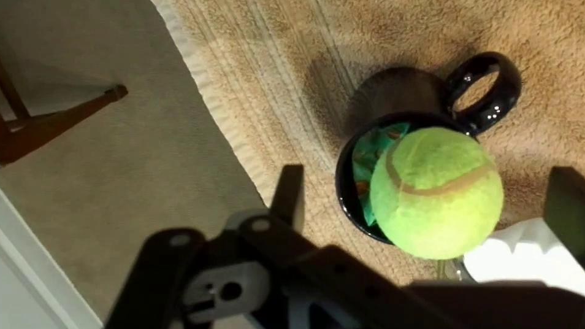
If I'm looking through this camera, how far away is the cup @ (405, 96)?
roughly 0.255 meters
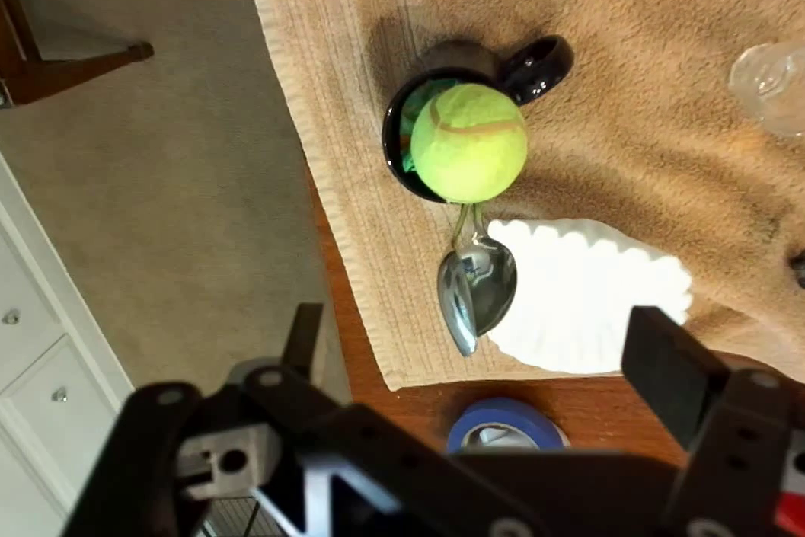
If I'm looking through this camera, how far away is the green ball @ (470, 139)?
roughly 0.280 meters
